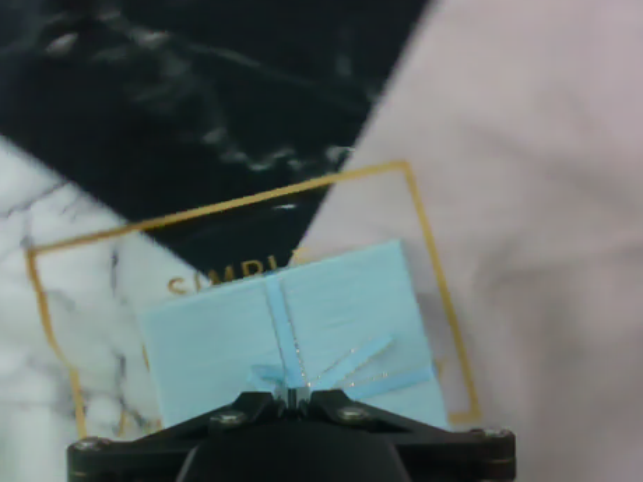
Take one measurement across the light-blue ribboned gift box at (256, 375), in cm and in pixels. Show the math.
Actual size: about 15.0 cm
Edges: (159, 400), (423, 333)
Apparent size = sqrt((423 - 159)^2 + (400 - 333)^2) = 272 px
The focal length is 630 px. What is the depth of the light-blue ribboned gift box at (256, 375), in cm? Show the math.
Depth = focal length * actual size / apparent size = 630 * 15.0 / 272 = 34.7 cm
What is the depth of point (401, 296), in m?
0.35
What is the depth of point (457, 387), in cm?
41.9
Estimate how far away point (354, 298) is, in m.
0.35
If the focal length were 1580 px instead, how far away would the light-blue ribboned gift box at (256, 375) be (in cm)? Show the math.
Depth = focal length * actual size / apparent size = 1580 * 15.0 / 272 = 87.1 cm
